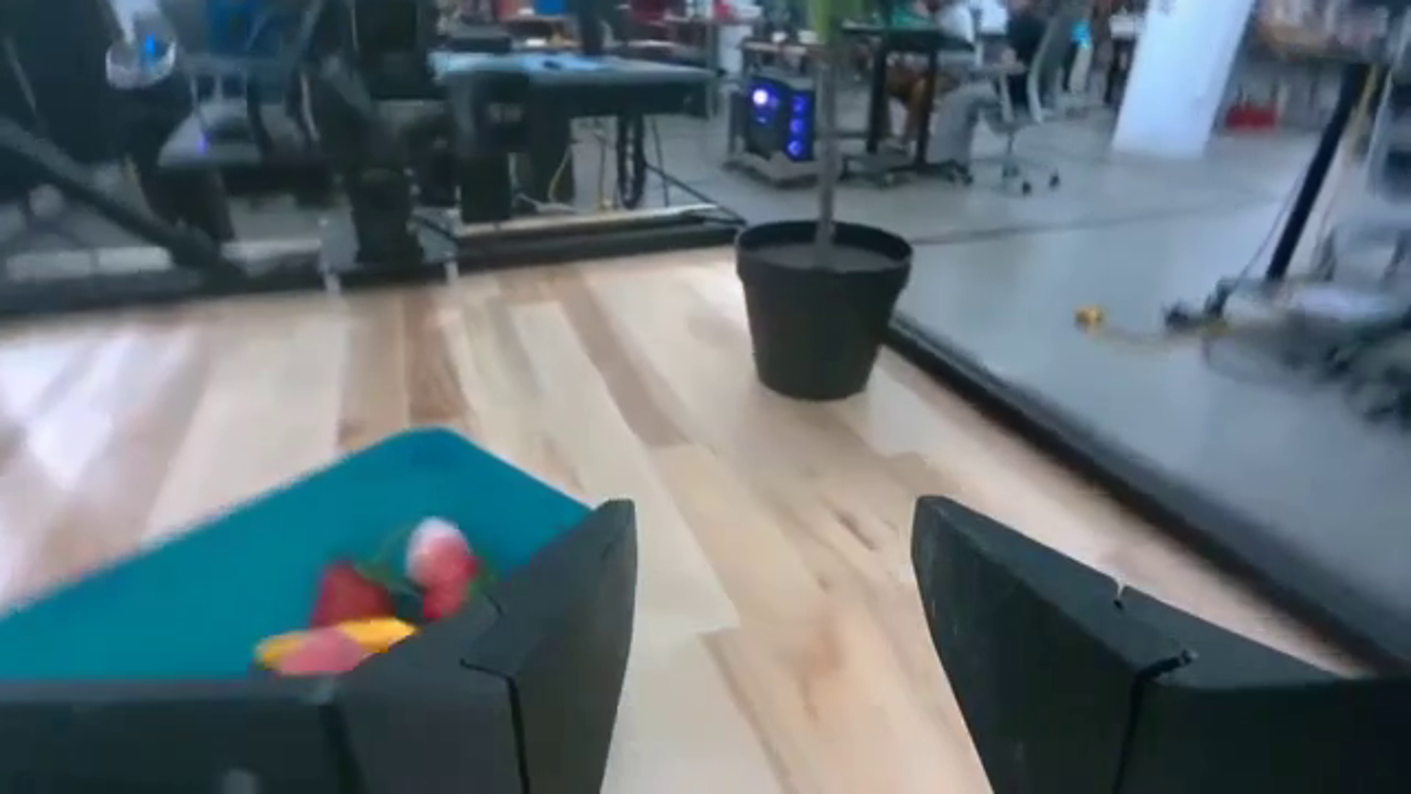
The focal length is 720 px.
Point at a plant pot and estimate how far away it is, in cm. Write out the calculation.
Pixel: (821, 305)
Edge pixels: (748, 310), (891, 310)
Apparent size = 891 - 748 = 143 px
True size ~ 9.7 cm
Depth = focal length * true size / apparent size = 720 * 9.7 / 143 = 48.8 cm
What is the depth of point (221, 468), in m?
0.40
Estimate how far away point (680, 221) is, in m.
0.84
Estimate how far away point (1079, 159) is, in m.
5.13
